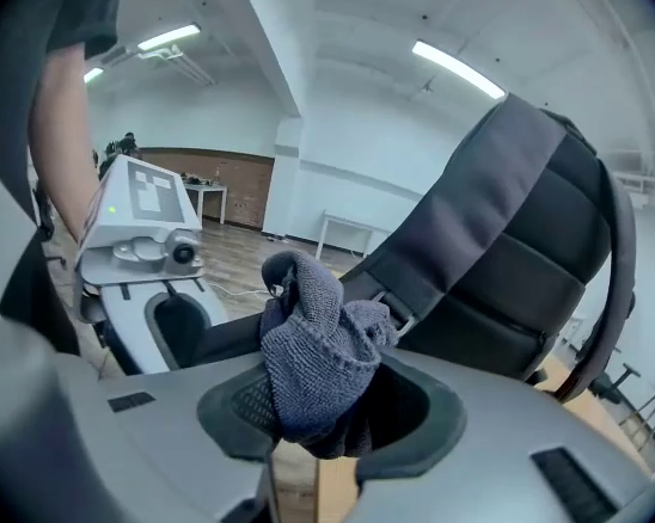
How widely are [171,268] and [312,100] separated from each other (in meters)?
3.565

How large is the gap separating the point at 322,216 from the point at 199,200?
2113 mm

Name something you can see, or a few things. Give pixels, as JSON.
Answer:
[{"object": "backpack", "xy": [515, 252]}, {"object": "bunched blue-grey cloth", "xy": [311, 355]}]

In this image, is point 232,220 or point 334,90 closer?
point 334,90

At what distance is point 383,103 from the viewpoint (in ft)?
7.919

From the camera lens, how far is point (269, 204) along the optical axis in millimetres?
3063

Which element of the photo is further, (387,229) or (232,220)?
(232,220)

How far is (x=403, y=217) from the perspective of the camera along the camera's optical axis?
3211 millimetres

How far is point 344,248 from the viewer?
3525 millimetres

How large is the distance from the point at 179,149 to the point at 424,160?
15.719 ft

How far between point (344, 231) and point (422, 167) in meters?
1.881

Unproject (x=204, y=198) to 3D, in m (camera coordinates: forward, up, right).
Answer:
(3.099, 1.231, -2.440)

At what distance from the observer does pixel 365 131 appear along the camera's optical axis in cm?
263.9

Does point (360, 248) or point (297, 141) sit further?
point (360, 248)

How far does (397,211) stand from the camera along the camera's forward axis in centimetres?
317.5

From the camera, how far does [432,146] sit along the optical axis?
8.712ft

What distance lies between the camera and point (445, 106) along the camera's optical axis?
7.302 feet

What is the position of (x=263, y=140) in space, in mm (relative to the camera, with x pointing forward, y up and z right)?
(2728, 2128, -1136)
